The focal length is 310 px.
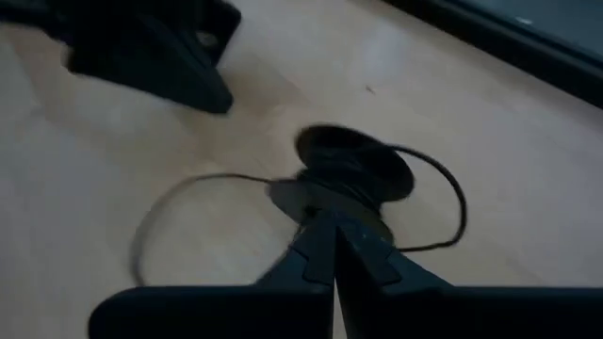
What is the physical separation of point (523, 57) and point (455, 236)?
159mm

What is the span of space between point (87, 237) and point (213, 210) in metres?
0.09

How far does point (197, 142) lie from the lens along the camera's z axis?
23.4 centimetres

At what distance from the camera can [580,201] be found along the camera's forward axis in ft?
0.58

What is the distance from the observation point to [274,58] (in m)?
0.27

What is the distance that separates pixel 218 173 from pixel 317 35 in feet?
0.52

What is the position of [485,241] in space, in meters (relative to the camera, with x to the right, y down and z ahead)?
(0.104, 0.040, 0.172)

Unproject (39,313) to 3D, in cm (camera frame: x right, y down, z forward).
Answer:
(-16.2, 8.7, 18.5)

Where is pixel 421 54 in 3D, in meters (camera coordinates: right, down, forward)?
(0.097, -0.096, 0.250)

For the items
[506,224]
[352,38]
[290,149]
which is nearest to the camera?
[506,224]

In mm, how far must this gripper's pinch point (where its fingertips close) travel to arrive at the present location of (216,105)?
100

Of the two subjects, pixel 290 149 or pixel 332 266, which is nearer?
pixel 332 266

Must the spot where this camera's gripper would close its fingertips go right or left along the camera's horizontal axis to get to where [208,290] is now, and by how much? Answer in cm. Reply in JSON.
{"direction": "left", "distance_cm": 2.2}

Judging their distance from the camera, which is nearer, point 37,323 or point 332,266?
point 332,266

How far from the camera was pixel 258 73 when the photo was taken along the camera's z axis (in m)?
0.26

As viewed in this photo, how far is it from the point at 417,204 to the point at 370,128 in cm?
6.4

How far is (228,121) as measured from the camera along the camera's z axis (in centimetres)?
24.0

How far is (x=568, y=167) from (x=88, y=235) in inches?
12.46

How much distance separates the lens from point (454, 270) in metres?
0.17

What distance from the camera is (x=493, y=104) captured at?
0.22 m

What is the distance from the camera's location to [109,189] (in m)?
0.22

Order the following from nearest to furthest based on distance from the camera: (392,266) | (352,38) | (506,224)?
(392,266) < (506,224) < (352,38)

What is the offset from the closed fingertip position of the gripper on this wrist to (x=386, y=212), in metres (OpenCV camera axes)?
(0.041, 0.007, 0.079)

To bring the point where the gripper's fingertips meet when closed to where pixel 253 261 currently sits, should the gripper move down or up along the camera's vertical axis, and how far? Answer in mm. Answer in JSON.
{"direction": "down", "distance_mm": 36}

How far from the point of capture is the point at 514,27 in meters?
0.23

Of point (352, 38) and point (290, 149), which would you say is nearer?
point (290, 149)

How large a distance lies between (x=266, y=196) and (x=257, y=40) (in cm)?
16.3
